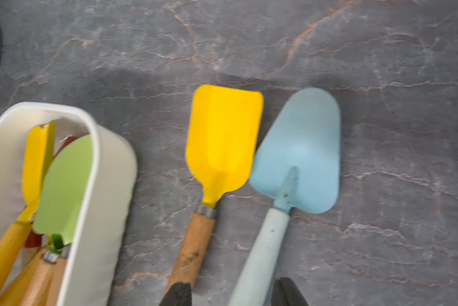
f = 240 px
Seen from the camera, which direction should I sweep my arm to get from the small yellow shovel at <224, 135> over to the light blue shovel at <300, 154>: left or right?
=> right
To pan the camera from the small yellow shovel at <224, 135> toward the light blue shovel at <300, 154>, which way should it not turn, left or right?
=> left
